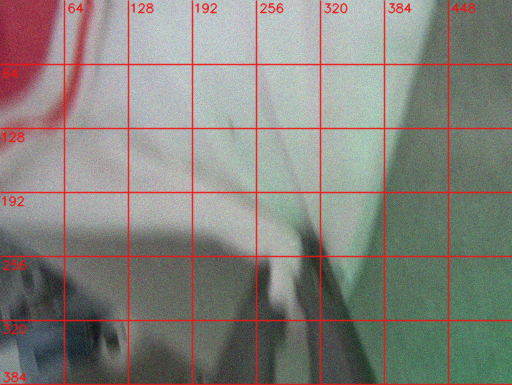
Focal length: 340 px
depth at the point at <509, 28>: 0.060 m
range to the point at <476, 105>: 0.065 m
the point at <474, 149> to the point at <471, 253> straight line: 0.023 m
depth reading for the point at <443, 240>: 0.073 m
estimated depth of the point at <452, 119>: 0.067 m
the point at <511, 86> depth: 0.061 m
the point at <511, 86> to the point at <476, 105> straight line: 0.007 m
